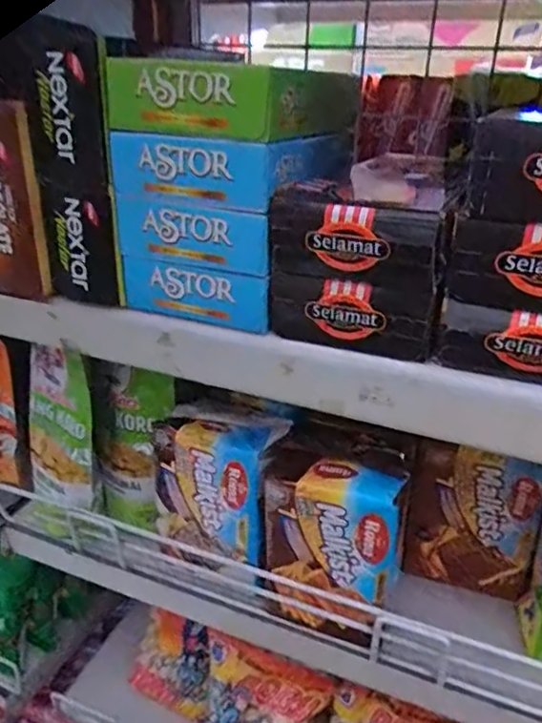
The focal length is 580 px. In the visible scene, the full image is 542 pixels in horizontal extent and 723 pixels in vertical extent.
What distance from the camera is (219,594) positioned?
0.398 m

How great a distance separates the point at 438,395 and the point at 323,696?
32.9cm

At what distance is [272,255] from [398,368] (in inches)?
3.21

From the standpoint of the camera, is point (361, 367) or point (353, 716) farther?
point (353, 716)

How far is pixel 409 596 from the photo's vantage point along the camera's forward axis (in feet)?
1.365

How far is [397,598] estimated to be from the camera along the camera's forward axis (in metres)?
0.417

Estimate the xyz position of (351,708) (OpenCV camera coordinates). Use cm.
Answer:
(6.4, 27.5, 46.1)

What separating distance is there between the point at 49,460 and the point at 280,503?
193 millimetres

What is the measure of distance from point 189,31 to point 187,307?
0.321 m

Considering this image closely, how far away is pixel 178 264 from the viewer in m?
0.302

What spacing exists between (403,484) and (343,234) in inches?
5.81

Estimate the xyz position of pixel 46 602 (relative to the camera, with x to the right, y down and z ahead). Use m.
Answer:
(-0.247, 0.265, 0.638)

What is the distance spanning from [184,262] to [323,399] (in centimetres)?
10.0

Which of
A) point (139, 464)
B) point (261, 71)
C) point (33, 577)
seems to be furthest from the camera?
point (33, 577)

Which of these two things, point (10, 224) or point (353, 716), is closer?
point (10, 224)

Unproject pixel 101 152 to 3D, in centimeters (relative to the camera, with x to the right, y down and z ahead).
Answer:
(-8.6, -10.6, 29.4)

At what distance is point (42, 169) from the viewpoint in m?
0.309

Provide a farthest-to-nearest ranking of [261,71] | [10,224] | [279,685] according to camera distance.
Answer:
1. [279,685]
2. [10,224]
3. [261,71]

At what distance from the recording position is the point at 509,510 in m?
0.367

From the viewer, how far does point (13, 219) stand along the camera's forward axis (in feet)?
1.049

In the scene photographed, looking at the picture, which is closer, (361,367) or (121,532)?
(361,367)

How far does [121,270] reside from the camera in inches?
12.61

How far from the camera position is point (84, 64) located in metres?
0.274
